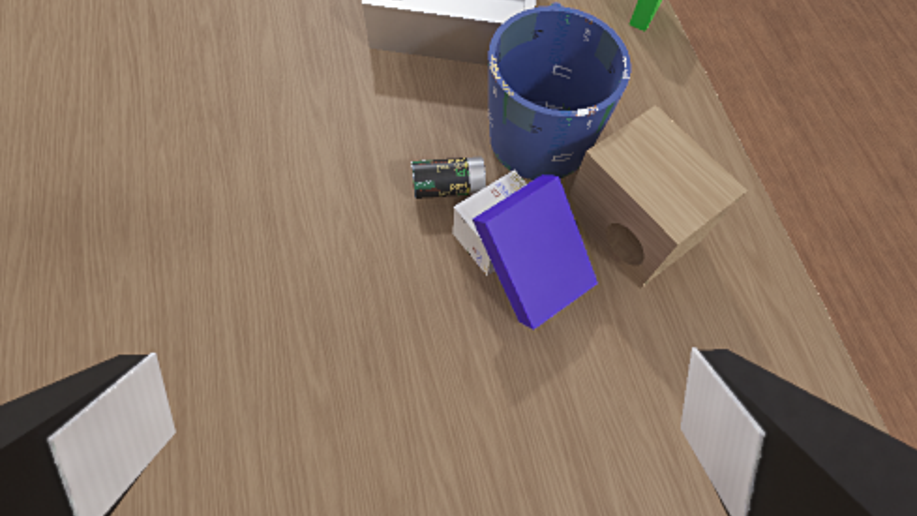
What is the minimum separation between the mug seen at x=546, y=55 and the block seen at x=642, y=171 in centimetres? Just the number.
1.2
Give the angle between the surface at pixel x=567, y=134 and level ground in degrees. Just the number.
86
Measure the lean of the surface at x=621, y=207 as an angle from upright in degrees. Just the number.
0
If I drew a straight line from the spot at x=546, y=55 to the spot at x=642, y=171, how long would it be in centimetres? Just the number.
12.6
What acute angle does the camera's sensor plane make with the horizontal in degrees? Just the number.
26
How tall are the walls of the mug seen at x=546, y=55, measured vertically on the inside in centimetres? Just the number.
7.8
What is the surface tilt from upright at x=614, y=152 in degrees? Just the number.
90
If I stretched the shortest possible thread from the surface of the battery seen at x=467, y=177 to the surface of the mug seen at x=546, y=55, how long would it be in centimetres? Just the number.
1.6
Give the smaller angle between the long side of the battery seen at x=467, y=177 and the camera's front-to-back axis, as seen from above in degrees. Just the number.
80
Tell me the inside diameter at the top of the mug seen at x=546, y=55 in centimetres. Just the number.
8.3
